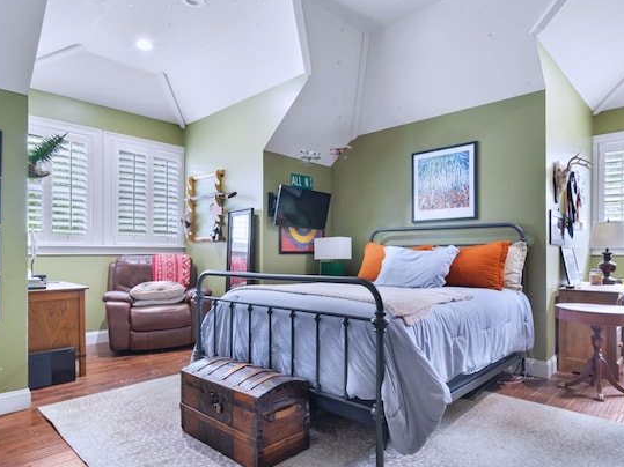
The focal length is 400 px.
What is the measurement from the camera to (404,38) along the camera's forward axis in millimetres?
3715

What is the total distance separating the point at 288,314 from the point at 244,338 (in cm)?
44

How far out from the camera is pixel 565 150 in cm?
377

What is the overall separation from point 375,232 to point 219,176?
1936mm

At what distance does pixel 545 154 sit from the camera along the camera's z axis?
336 centimetres

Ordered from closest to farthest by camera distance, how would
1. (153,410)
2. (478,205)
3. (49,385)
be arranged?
(153,410), (49,385), (478,205)

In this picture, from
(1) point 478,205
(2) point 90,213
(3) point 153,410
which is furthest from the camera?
(2) point 90,213

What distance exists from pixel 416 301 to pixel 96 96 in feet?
14.0

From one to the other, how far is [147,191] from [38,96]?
1450 mm

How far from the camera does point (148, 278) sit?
4744 millimetres

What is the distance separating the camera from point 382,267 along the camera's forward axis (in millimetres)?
3656

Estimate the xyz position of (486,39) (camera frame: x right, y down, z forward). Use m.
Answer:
(1.47, -1.63, 3.35)

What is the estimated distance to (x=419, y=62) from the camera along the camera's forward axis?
3812 mm

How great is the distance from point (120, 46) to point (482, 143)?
362 centimetres

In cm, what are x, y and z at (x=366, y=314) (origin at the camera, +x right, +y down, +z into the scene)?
(27, 41, 200)

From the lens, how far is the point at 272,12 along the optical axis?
3.45 meters

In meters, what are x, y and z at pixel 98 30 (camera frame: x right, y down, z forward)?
(-1.93, -1.84, 3.70)

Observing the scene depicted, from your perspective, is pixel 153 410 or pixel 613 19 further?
pixel 613 19

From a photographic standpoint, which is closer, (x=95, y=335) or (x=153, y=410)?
(x=153, y=410)

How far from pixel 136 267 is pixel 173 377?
5.85 ft

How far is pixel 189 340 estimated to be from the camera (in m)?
4.38

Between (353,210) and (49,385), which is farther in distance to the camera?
(353,210)

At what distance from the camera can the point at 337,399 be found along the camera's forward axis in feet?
6.75
